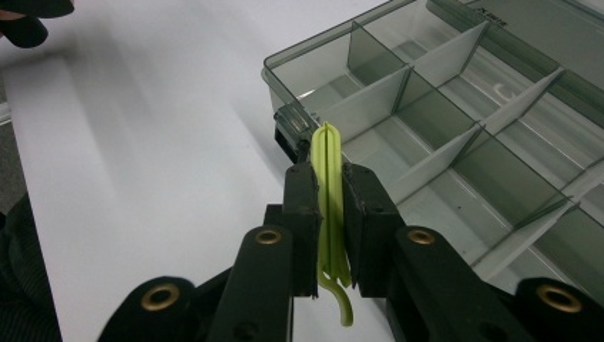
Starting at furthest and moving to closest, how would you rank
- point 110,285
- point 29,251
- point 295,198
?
point 29,251 > point 110,285 > point 295,198

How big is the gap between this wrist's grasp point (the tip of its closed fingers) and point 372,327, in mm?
75

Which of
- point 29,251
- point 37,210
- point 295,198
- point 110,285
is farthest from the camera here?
point 29,251

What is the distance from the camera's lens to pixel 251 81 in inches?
8.60

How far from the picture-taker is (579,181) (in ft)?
0.496

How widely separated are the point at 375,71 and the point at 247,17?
12.7 cm

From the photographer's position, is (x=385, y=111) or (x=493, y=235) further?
(x=385, y=111)

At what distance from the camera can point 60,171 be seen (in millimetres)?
188

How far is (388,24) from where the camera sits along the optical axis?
20.4 centimetres

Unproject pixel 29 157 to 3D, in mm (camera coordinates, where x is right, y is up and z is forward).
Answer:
(-172, 8, 194)

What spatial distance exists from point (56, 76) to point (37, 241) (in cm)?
12.0

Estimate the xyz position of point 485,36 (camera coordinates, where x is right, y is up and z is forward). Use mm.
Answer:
(111, 81, 185)

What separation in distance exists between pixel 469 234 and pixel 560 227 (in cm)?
3.8

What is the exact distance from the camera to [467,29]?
19.3cm

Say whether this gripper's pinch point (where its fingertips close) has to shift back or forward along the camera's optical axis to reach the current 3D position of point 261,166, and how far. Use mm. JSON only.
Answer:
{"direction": "forward", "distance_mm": 73}

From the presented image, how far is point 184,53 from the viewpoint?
23.5 centimetres

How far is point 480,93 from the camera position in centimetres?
20.5

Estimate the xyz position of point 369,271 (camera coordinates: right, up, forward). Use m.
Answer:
(0.016, -0.024, 0.074)

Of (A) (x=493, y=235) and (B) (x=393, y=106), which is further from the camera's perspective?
(B) (x=393, y=106)

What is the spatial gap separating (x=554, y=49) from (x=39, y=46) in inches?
15.38

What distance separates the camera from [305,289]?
7.6 centimetres

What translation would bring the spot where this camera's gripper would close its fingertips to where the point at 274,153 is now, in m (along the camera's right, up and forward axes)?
(-0.025, 0.017, 0.076)

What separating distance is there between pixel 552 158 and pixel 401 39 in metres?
0.125

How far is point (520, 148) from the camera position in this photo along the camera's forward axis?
0.184 metres

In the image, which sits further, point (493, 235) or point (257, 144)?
point (257, 144)

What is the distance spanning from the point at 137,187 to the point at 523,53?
0.233 m

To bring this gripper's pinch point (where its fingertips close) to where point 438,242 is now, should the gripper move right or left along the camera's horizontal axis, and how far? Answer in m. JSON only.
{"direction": "right", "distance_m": 0.020}
